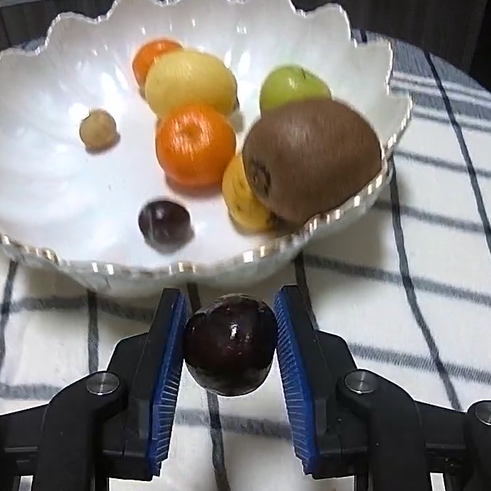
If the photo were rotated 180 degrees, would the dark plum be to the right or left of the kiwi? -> right
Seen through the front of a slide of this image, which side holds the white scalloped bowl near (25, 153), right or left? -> left
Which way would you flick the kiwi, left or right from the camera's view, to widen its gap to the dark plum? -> right
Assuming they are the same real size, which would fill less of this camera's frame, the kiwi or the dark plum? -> the kiwi
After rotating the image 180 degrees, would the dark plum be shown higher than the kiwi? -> yes
